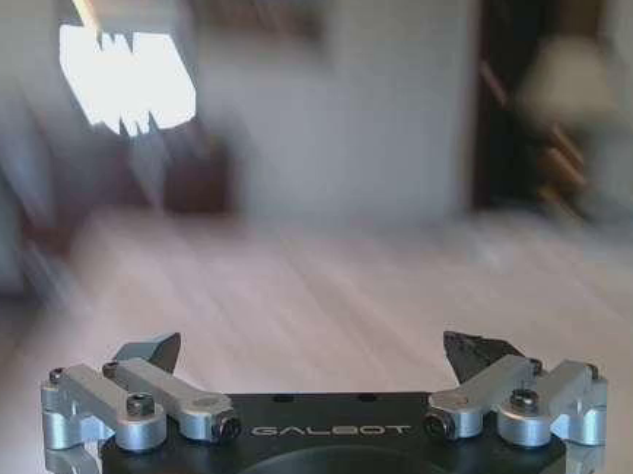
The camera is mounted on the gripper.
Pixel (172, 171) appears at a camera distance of 2.947 m.
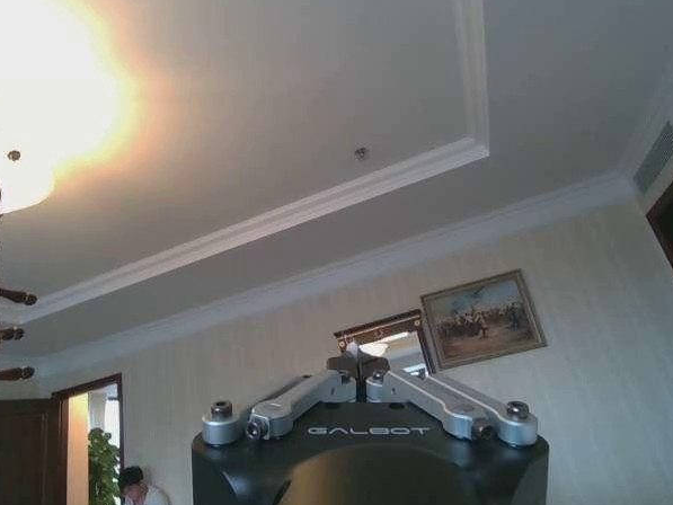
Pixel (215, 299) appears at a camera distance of 4.169 m.
